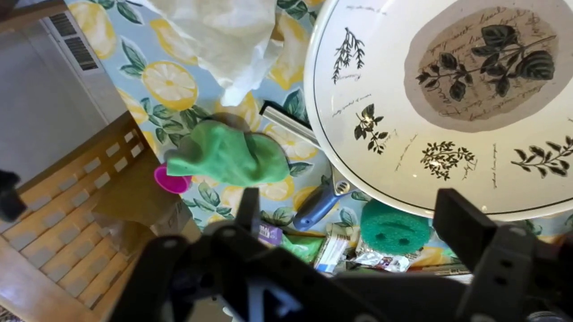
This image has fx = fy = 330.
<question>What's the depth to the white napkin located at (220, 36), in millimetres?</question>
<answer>328 millimetres</answer>
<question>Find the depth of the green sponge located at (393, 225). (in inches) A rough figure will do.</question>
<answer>18 inches</answer>
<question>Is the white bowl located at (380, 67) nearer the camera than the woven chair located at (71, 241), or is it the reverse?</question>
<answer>the white bowl</answer>
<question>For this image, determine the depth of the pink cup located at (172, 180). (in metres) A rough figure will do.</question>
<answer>0.54 metres</answer>
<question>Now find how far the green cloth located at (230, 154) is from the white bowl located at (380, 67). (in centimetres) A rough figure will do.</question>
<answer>23 centimetres</answer>
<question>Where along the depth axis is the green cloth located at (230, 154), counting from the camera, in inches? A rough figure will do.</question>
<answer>18 inches</answer>
